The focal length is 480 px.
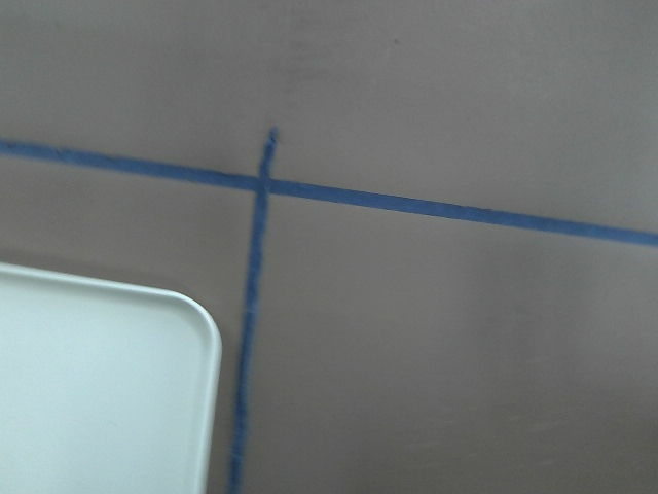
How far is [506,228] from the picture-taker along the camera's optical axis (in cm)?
33.8

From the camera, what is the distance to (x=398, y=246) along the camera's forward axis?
1.088 ft

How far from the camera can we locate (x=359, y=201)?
32.9cm

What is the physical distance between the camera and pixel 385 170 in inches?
13.02

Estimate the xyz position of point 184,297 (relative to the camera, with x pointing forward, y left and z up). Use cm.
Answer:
(31.1, 9.4, -3.1)

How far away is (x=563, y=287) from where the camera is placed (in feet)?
1.12

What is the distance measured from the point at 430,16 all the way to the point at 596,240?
0.20 metres

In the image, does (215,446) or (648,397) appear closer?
(215,446)

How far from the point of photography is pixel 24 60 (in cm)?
31.0

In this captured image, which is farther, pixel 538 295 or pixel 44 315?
pixel 538 295

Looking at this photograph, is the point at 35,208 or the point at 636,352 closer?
the point at 35,208

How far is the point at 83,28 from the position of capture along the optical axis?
313 mm

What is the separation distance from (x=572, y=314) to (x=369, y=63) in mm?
228

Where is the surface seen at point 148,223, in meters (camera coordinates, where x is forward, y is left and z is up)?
(0.317, 0.120, 0.017)

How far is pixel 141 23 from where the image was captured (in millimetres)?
317

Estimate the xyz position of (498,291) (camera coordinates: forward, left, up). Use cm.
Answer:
(33.7, -11.9, -3.0)

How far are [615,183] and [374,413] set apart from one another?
23.8 centimetres

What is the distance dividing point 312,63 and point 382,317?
0.18 m

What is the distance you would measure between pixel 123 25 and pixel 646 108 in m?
0.37

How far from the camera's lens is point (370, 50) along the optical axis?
0.33m

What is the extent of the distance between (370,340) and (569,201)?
0.17 m
